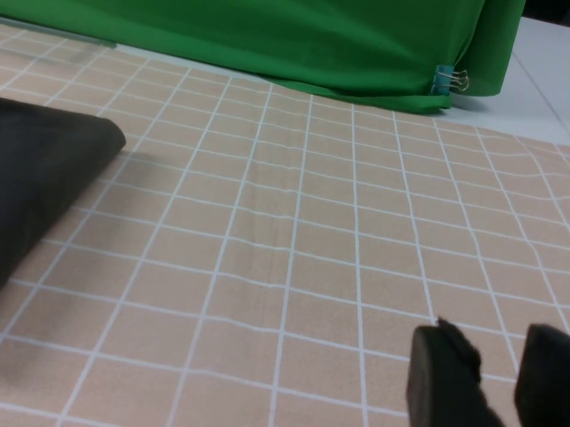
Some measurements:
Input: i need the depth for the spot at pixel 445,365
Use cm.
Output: roughly 9.3 cm
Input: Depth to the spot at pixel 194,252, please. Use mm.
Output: roughly 371 mm
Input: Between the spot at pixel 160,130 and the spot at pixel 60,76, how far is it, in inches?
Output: roughly 5.9 in
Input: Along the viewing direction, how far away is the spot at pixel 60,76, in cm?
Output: roughly 57.1 cm
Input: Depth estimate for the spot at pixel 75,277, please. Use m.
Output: roughly 0.333 m
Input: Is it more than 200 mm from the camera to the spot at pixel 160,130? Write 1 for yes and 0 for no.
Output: 1
